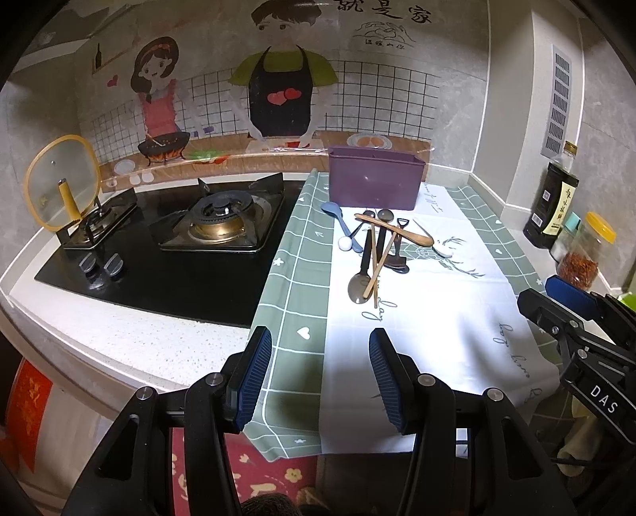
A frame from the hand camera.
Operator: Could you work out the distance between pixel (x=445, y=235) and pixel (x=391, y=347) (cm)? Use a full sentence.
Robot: The vector from pixel (x=445, y=235) to pixel (x=391, y=347) has a length of 38.8 centimeters.
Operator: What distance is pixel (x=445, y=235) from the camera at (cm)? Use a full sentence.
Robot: The camera is separated from pixel (x=445, y=235) by 41.2 centimeters.
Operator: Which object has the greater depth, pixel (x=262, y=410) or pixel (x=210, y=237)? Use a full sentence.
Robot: In terms of distance to the camera, between pixel (x=262, y=410) and pixel (x=210, y=237) the larger belongs to pixel (x=210, y=237).
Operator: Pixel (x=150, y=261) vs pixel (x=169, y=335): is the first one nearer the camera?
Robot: no
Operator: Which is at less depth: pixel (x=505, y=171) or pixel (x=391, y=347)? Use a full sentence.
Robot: Weighing pixel (x=505, y=171) against pixel (x=391, y=347) for camera distance, the nearer is pixel (x=391, y=347).
